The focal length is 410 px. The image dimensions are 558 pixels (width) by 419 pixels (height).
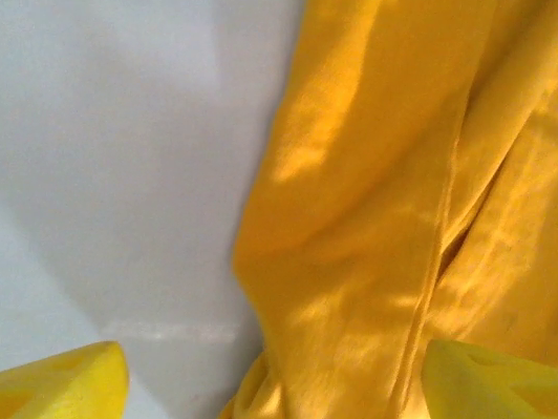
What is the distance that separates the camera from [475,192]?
17.1 cm

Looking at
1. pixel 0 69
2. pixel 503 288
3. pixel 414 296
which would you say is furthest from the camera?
pixel 503 288

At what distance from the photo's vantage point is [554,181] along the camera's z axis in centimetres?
18.9

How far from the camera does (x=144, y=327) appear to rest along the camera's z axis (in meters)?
0.16

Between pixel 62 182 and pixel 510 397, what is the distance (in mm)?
148

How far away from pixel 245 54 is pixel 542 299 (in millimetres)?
174

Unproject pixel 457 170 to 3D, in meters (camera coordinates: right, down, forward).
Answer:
(0.073, -0.016, 0.170)

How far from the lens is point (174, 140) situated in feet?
0.51

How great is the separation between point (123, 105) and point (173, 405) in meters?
0.12

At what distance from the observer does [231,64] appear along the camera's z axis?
0.507 feet

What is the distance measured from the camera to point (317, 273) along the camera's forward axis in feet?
0.54

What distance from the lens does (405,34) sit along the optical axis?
6.30 inches

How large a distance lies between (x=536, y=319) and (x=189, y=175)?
0.568ft

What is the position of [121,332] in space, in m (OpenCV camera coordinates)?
(-0.063, 0.049, 0.162)

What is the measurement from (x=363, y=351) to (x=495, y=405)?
0.10 m

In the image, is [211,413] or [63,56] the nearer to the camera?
[63,56]

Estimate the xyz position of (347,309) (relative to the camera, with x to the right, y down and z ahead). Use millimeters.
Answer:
(27, 39, 164)

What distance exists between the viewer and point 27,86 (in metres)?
0.14

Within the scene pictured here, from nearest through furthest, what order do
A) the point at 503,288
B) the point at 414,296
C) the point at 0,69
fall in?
the point at 0,69
the point at 414,296
the point at 503,288

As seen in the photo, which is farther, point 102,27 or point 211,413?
point 211,413

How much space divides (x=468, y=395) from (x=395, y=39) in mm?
131

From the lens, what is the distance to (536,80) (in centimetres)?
17.1

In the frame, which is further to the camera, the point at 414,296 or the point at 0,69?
the point at 414,296
